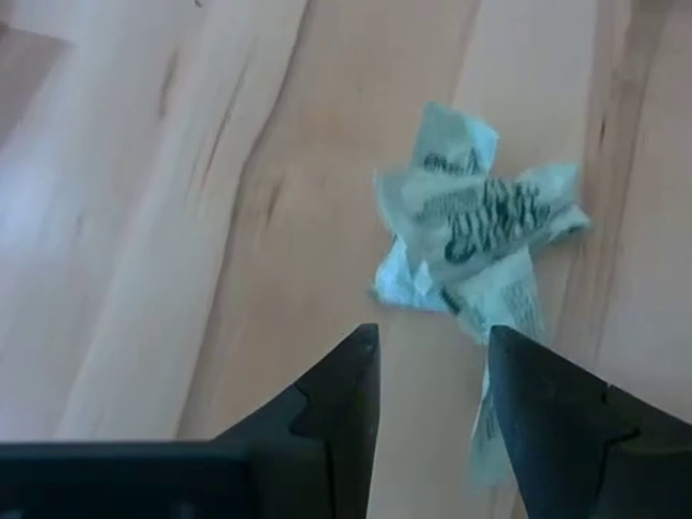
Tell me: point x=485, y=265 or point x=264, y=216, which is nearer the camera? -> Point x=485, y=265
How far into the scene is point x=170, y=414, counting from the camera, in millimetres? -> Approx. 140 millimeters
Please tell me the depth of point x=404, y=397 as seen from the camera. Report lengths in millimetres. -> Approx. 126 millimeters
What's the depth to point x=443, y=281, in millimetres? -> Approx. 115 millimeters
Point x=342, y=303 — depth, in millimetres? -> Approx. 135 millimeters
